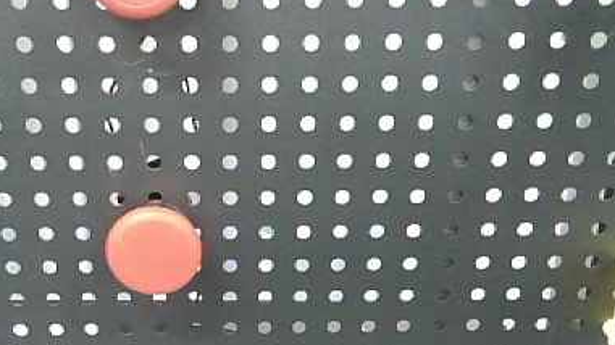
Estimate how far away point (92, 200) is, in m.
0.334
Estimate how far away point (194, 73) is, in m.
0.312
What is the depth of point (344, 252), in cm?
34.4
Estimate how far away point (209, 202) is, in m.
0.336
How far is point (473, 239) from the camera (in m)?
0.344
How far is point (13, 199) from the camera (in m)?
0.331
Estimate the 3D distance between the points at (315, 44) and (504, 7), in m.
0.073
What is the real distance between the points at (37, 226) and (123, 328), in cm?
6.0
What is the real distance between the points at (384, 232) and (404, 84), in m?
0.063
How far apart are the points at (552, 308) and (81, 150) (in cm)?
22.2
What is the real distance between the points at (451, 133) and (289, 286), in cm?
9.3
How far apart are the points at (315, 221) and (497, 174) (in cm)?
7.8
